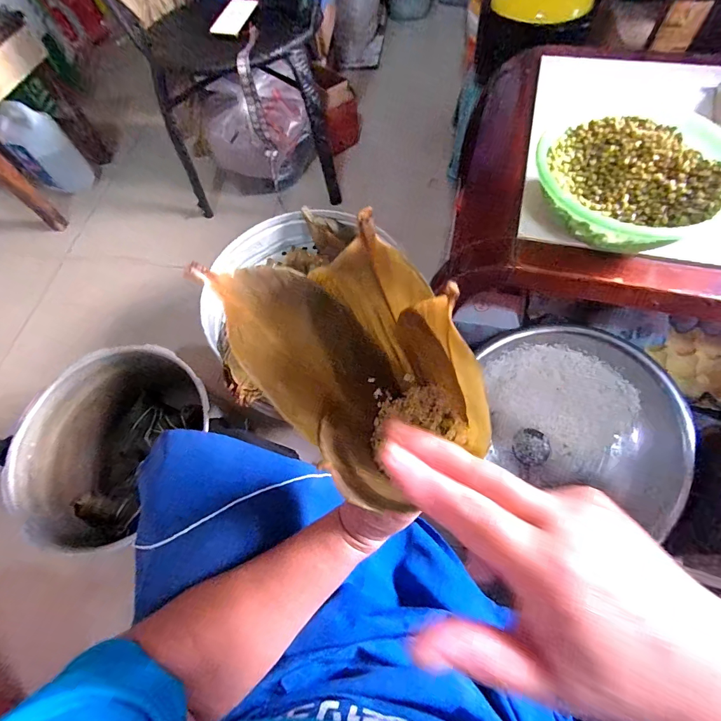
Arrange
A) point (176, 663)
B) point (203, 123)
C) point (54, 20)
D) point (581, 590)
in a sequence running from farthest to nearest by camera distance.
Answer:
point (54, 20) > point (203, 123) > point (176, 663) > point (581, 590)

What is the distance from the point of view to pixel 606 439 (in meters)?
0.73

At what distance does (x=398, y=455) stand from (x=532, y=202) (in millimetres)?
465

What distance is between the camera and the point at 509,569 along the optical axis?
148mm

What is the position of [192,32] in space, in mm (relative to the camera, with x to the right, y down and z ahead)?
(-437, -856, 1007)

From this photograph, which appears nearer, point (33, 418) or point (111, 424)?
point (33, 418)

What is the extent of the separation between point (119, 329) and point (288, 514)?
97.9 centimetres

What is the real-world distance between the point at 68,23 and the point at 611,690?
222.1 cm

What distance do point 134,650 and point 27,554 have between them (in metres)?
0.88

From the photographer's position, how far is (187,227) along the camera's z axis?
114.5cm

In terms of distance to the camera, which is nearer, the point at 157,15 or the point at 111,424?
the point at 111,424

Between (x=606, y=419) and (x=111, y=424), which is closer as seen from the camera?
(x=606, y=419)

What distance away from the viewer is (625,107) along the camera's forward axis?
57.4 centimetres

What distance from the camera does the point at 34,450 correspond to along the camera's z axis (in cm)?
67.0

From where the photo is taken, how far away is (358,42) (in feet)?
4.45

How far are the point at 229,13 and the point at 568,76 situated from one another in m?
0.79

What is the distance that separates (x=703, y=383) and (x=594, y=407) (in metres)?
0.19

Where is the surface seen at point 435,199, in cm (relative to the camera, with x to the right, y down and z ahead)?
(25.9, -55.8, 133.6)

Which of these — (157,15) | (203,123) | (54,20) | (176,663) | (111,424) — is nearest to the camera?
(176,663)

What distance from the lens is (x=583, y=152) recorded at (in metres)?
0.46

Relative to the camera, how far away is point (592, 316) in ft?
2.54

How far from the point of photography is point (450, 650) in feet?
0.49

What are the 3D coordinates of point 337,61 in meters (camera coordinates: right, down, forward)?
(-0.084, -1.077, 1.389)
